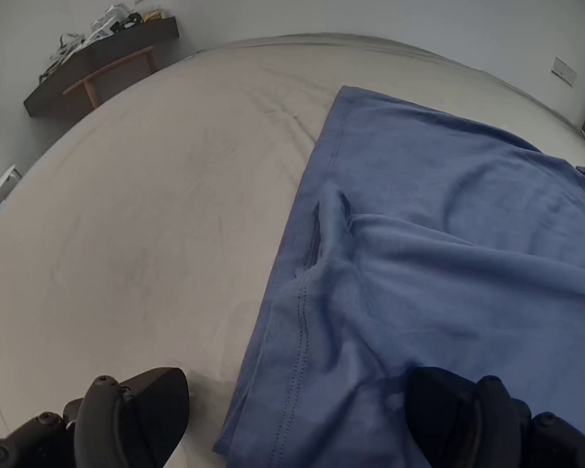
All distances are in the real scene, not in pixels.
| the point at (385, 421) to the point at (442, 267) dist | 3.4 inches. |
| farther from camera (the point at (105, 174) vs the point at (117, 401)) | The point at (105, 174). |
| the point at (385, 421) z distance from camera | 2.9 inches. |
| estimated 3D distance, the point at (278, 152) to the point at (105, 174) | 7.8 inches. |
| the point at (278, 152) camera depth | 7.7 inches. |
